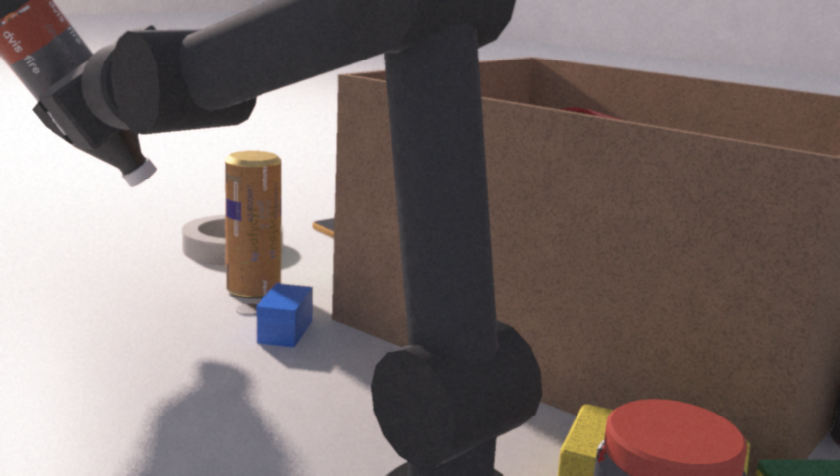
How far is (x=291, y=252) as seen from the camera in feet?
3.236

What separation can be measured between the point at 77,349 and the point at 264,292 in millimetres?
183

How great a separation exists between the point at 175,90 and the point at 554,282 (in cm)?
29.6

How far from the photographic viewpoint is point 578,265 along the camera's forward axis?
636 millimetres

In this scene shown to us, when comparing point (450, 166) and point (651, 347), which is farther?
point (651, 347)

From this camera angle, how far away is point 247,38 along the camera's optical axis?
49.2cm

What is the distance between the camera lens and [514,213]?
26.05 inches

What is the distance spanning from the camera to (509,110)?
0.646 meters

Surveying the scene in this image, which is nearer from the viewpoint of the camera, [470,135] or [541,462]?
[470,135]

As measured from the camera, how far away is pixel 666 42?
341.6 cm

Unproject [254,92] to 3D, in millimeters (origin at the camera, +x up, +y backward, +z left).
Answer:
(84, -520, 96)

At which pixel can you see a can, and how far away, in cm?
[253, 222], 82.3 cm

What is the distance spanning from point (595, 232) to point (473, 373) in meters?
0.207

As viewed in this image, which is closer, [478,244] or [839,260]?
[478,244]

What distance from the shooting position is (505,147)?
25.78 inches

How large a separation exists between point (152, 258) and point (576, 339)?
495 millimetres

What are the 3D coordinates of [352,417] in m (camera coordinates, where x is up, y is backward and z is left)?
(-0.129, -0.643, 0.049)

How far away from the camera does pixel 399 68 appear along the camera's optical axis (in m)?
0.436
